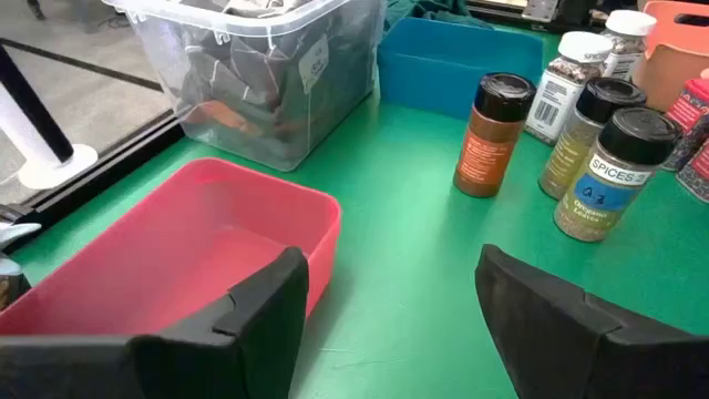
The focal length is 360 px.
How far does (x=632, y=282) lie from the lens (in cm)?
27.7

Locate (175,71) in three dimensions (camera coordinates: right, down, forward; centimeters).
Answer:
(-16.7, -12.1, 32.7)

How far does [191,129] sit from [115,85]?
2367 millimetres

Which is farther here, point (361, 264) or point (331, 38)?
point (331, 38)

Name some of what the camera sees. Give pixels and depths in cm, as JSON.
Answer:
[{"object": "pink tray", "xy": [166, 255], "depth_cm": 26.2}]

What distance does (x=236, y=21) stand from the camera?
243 mm

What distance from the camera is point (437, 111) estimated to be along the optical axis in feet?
1.410

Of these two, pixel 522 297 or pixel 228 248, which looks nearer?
pixel 522 297

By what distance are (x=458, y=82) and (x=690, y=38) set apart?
439mm

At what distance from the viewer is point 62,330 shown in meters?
0.204

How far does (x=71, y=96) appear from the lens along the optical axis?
2.127m

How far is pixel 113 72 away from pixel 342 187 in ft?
8.886

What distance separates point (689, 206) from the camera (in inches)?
13.17

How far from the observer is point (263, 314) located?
6.8cm

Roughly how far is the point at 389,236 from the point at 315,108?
5.74 inches

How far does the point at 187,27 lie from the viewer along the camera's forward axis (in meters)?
0.274

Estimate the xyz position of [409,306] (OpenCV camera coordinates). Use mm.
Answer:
(38, 76, 263)

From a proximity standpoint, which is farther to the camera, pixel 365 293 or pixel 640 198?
pixel 640 198
